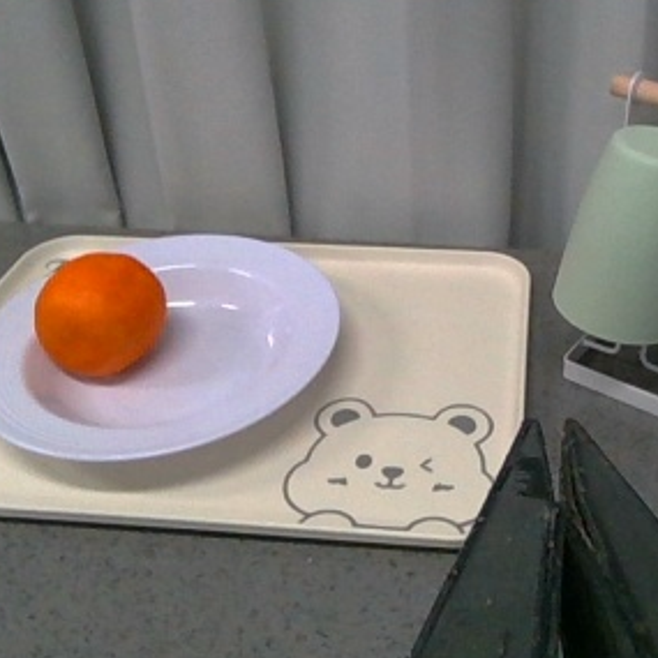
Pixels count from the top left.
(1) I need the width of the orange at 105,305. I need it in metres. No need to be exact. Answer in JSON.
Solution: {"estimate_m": 0.08}
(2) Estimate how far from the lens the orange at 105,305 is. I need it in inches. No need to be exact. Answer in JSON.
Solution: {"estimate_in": 22}
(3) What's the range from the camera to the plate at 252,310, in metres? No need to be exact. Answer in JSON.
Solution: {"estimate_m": 0.63}
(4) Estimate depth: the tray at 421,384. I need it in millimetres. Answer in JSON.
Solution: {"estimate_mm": 576}
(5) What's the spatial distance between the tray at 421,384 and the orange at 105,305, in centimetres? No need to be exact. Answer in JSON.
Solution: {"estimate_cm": 20}
